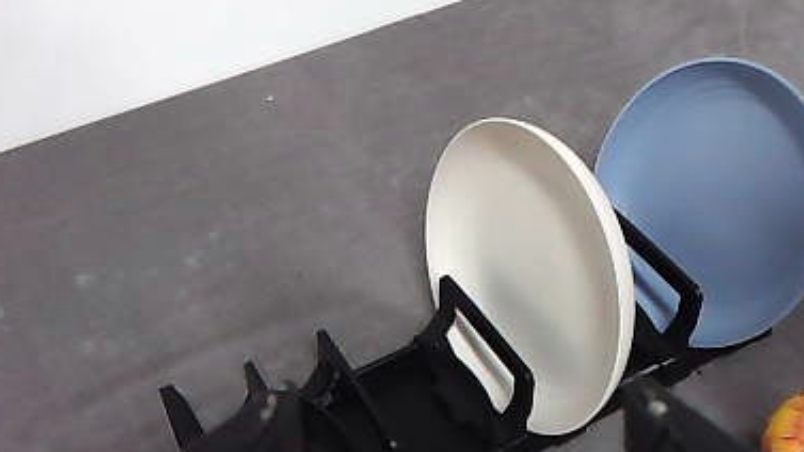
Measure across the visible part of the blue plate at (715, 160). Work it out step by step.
Real span ~ 18.1 cm
Edges: (666, 75), (796, 302)
Apparent span = sqrt((796 - 666)**2 + (302 - 75)**2) = 262 px
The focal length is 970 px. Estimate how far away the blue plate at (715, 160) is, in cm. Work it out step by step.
Depth = focal length * real span / apparent span = 970 * 18.1 / 262 = 67.0 cm
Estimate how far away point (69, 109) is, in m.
0.889
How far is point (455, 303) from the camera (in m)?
0.641
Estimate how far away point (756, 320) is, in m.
0.637
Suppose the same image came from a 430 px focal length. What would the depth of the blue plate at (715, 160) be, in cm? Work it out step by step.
Depth = focal length * real span / apparent span = 430 * 18.1 / 262 = 29.7 cm
